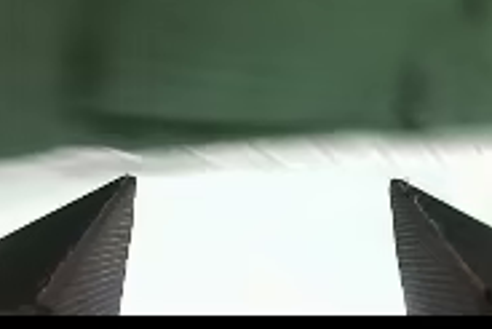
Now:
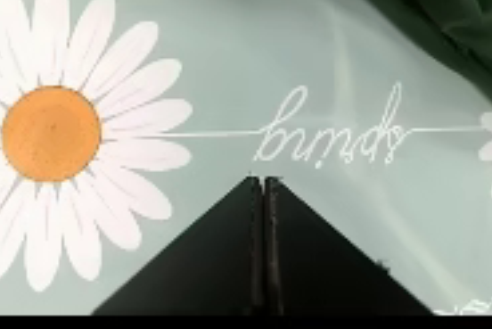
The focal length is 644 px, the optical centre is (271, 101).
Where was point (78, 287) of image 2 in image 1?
out of view
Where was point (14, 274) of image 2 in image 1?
out of view
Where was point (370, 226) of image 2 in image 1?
out of view
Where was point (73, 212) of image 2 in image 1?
out of view
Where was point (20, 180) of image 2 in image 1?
out of view
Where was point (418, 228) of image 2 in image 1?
out of view
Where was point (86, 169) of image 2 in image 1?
out of view
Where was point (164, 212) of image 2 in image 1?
out of view
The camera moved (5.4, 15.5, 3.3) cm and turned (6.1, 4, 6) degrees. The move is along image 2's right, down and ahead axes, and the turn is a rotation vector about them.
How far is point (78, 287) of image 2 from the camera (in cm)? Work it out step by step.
Same point in image 1: out of view, so can't triangulate
Depth by eye ≈ 26.1 cm
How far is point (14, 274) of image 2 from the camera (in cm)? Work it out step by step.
Same point in image 1: out of view, so can't triangulate
Depth by eye ≈ 24.7 cm
